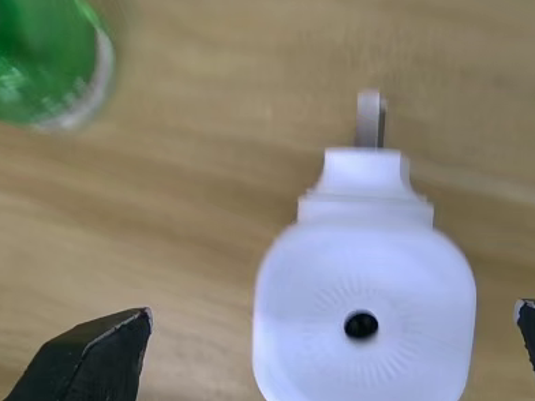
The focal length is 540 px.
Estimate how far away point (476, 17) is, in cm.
15.7
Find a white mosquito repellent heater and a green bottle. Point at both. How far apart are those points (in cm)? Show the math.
White mosquito repellent heater: pixel (365, 295), depth ≈ 11.1 cm
Green bottle: pixel (25, 55), depth ≈ 12.7 cm
Offset across the image ≈ 9.8 cm
Depth offset = 12.7 − 11.1 = 1.6 cm
Total distance = √(offset across the image² + depth offset²) = √(9.8² + 1.6²) = 9.9 cm
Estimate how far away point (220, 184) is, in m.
0.166
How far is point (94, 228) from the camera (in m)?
0.168
